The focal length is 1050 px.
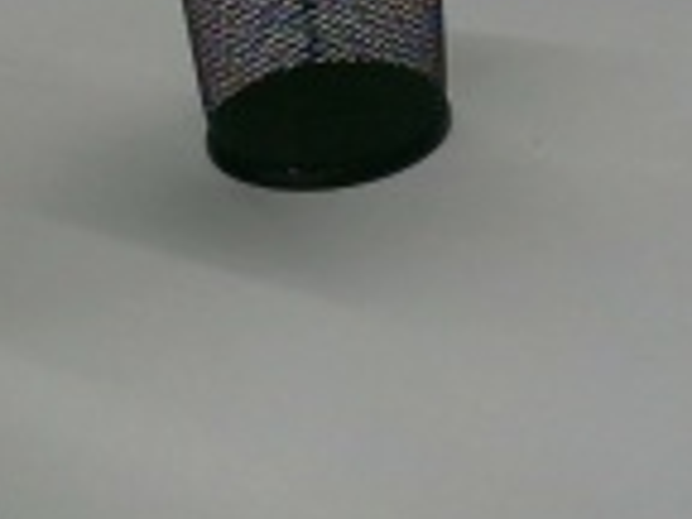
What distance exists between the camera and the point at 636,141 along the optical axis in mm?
333

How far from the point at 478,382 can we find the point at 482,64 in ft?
0.582

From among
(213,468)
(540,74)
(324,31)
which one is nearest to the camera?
(213,468)

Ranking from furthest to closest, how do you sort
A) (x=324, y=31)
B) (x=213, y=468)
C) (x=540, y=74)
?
(x=540, y=74) → (x=324, y=31) → (x=213, y=468)

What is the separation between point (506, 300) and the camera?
0.893 ft

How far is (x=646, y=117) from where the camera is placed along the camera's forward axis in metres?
0.346

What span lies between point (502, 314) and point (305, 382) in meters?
0.054

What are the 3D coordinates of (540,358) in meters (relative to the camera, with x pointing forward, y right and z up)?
(0.251, 0.046, -0.024)

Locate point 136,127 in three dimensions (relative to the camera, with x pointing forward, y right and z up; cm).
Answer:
(38.1, -7.6, 4.7)

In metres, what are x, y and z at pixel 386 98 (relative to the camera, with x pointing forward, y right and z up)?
(0.320, 0.012, 0.048)

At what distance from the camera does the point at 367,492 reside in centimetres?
22.0

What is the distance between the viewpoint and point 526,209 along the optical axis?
0.308 meters

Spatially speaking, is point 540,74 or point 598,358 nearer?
point 598,358

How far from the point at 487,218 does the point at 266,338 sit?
78mm

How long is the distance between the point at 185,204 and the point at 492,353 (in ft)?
0.402

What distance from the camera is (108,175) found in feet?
1.158

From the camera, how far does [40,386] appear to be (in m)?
0.261

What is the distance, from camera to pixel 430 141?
1.114ft

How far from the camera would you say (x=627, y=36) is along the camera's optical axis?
1.310 ft

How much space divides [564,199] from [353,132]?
0.066m

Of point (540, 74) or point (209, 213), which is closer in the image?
point (209, 213)
